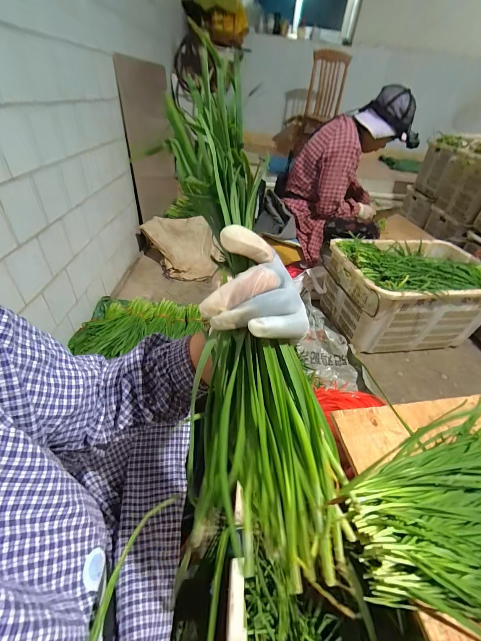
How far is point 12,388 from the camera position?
20.9cm

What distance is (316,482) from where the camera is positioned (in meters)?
0.212

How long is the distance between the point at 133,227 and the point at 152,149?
924mm

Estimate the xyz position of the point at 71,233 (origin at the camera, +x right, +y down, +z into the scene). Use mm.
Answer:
(-609, -316, 989)

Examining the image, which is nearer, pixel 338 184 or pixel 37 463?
pixel 37 463

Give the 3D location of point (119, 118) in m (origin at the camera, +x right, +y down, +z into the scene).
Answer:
(-0.567, -0.948, 1.280)

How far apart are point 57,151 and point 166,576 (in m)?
1.141

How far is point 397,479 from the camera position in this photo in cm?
43.4

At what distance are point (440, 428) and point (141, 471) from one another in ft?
1.864

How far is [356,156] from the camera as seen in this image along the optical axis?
4.014 ft

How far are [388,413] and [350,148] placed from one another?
1.161 m

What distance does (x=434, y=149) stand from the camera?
204.8 centimetres

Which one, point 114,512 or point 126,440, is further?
point 126,440

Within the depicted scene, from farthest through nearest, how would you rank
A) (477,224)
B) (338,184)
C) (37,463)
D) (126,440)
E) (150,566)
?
(477,224) → (338,184) → (126,440) → (150,566) → (37,463)

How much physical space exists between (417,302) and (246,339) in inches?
41.21

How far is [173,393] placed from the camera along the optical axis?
1.033 feet

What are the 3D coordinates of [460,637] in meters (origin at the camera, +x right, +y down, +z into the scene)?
(0.271, 0.390, 0.337)

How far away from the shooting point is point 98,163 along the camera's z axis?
3.737ft

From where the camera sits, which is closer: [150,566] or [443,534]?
[150,566]

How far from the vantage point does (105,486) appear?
392 mm

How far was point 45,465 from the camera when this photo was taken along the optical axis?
21.1 cm

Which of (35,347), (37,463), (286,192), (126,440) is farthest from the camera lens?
(286,192)

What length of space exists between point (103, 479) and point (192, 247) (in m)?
1.412
